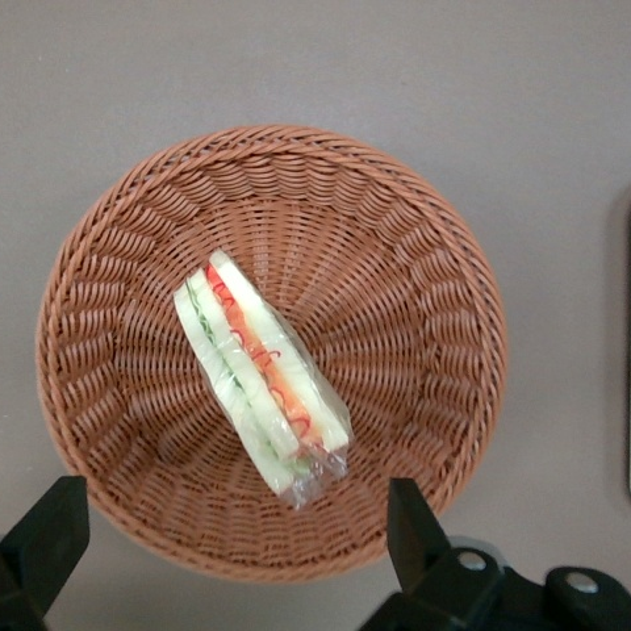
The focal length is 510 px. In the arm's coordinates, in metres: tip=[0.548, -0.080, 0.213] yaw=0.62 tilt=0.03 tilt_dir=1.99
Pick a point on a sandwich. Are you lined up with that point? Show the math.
Sandwich: at (260, 376)
Where the gripper would land: (254, 395)
Error right in the picture ≈ 0.004 m
Error up in the picture ≈ 0.008 m
Picture right, in the arm's axes = (cos(yaw), sin(yaw)) = (cos(0.62), sin(0.62)) = (0.814, 0.581)
Picture up, in the arm's axes = (-sin(yaw), cos(yaw)) = (-0.581, 0.814)
Move = error right × picture right + error up × picture up = 0.004 × (0.814, 0.581) + 0.008 × (-0.581, 0.814) = (-0.001, 0.009) m
Goal = tip + move = (0.548, -0.080) + (-0.001, 0.009) = (0.547, -0.071) m
Length of the move = √((-0.001)² + 0.009²) = 0.009 m
Lined up (within 0.02 m)? 0.009 < 0.02, so yes
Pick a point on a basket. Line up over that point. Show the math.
Basket: at (395, 349)
Where the gripper would land: (254, 395)
Error right in the picture ≈ 0.096 m
Error up in the picture ≈ 0.007 m
Picture right, in the arm's axes = (cos(yaw), sin(yaw)) = (cos(0.62), sin(0.62)) = (0.814, 0.581)
Picture up, in the arm's axes = (-sin(yaw), cos(yaw)) = (-0.581, 0.814)
Move = error right × picture right + error up × picture up = 0.096 × (0.814, 0.581) + 0.007 × (-0.581, 0.814) = (0.074, 0.061) m
Goal = tip + move = (0.548, -0.080) + (0.074, 0.061) = (0.622, -0.019) m
Length of the move = √(0.074² + 0.061²) = 0.096 m
Lined up already (within 0.02 m)? 0.096 ≥ 0.02, so no
